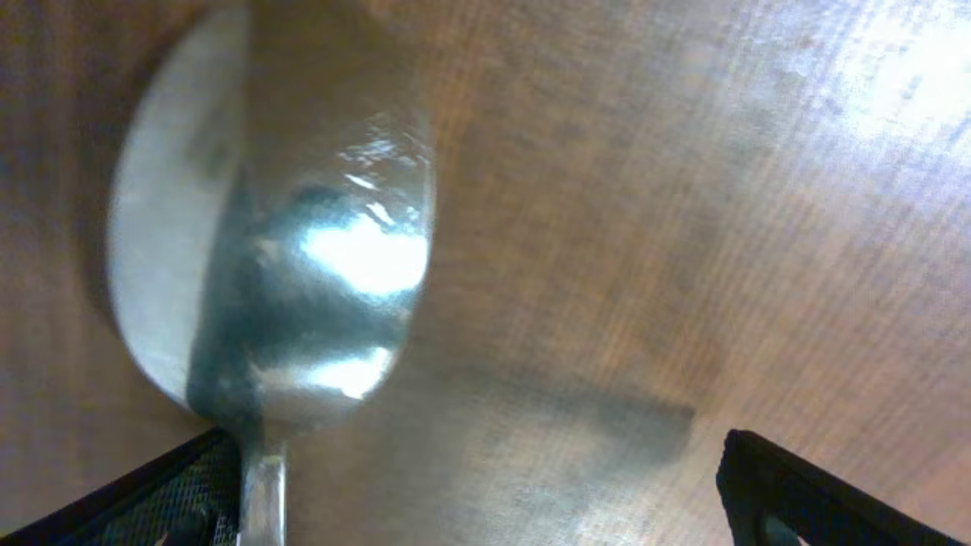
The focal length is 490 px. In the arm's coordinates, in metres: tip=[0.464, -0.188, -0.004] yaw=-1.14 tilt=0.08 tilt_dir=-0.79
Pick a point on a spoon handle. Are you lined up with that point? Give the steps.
Spoon handle: pixel (264, 457)
Where the gripper would land: (478, 437)
Error right in the image ~ -0.042 m
Error up in the image ~ -0.001 m
Image right, in the arm's axes = (cos(yaw), sin(yaw)) = (cos(-1.14), sin(-1.14)) = (0.418, -0.909)
Image up, in the arm's axes = (-sin(yaw), cos(yaw)) = (0.909, 0.418)
Move = error right * image right + error up * image up = -0.042 * (0.418, -0.909) + (-0.001) * (0.909, 0.418) = (-0.018, 0.038) m
Target = tip + move = (0.464, -0.188) + (-0.018, 0.038) = (0.446, -0.150) m
Length of the move = sqrt((-0.018)**2 + 0.038**2) = 0.042 m
Lined up (within 0.02 m)? 0.042 >= 0.02, so no
